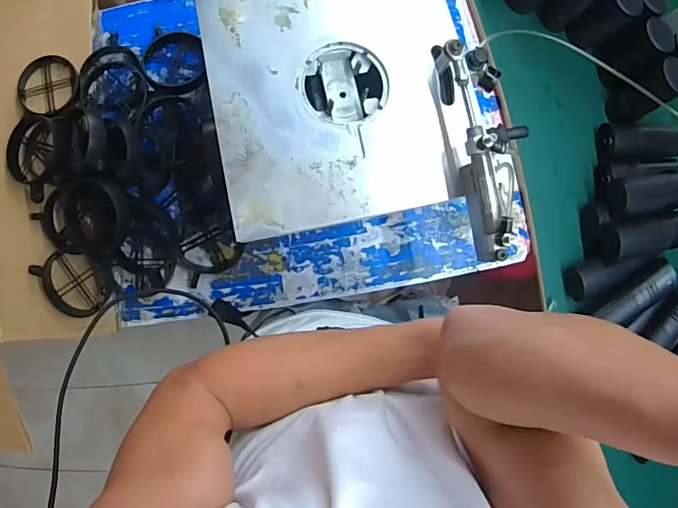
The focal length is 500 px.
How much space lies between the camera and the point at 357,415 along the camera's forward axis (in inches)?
14.54

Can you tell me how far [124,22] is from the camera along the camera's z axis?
2.135 feet

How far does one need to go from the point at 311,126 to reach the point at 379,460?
1.159 ft

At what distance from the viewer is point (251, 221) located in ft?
1.715

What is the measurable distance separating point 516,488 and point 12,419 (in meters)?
0.859

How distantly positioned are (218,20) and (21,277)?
0.453 meters

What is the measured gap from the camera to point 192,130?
0.653m

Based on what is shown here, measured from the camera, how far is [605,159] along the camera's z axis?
674 mm

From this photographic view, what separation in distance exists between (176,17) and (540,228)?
638mm

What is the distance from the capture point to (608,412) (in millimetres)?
200

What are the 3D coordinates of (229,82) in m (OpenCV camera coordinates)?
(-0.120, -0.191, 0.518)

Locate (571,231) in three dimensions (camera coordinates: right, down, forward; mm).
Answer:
(357, -22, 698)

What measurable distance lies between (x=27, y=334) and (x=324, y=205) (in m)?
0.462

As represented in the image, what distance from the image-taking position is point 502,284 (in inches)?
52.35

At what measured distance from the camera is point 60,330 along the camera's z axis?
61.1cm

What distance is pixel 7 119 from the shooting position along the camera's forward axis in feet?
1.960

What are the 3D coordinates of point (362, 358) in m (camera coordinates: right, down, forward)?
(0.021, 0.086, 0.402)

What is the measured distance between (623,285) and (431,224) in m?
0.322
